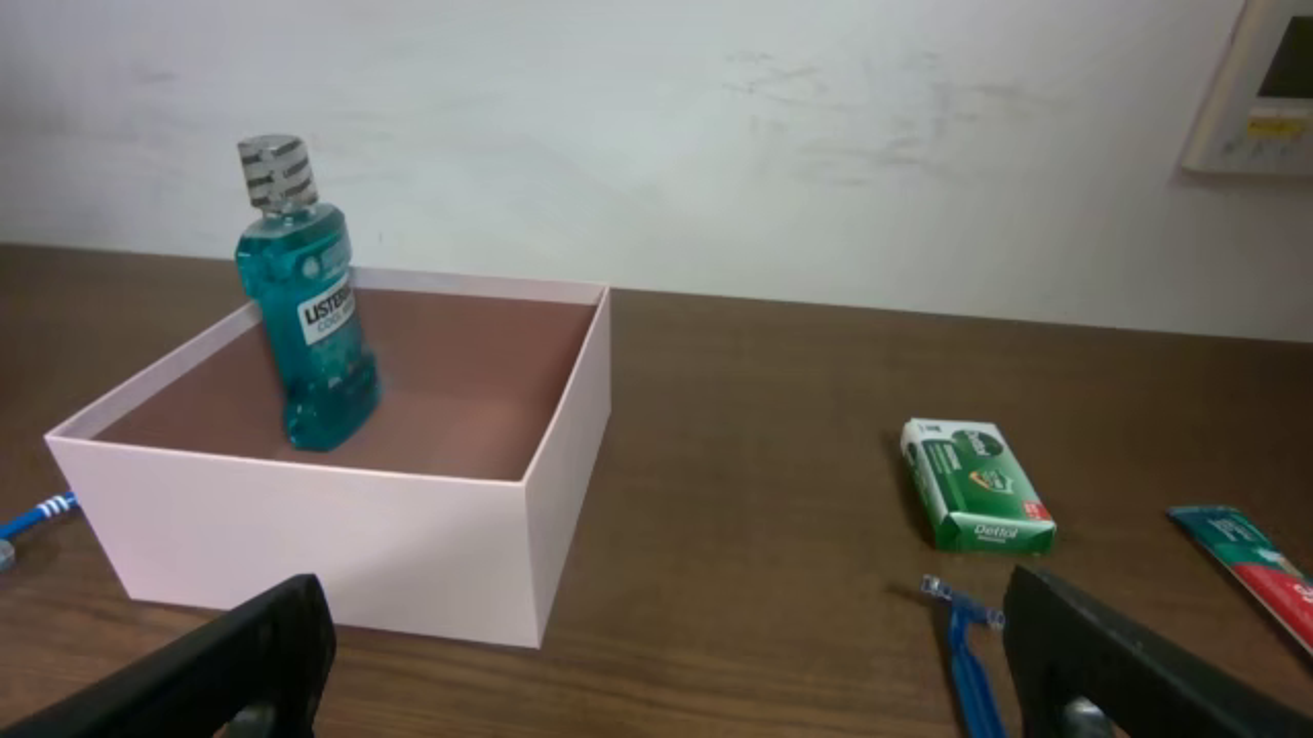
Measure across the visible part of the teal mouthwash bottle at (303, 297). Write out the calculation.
Actual span: about 17.4 cm
Edges: (266, 136), (337, 444)
Span in the image = sqrt((337 - 266)^2 + (444 - 136)^2) = 316 px
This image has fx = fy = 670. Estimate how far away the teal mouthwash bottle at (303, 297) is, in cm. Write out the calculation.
Depth = focal length * actual span / span in the image = 670 * 17.4 / 316 = 36.9 cm
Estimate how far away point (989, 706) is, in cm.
26.5
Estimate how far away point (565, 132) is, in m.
0.576
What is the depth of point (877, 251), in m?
0.590
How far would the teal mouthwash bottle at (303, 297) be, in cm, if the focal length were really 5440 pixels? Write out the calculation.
Depth = focal length * actual span / span in the image = 5440 * 17.4 / 316 = 299.5 cm
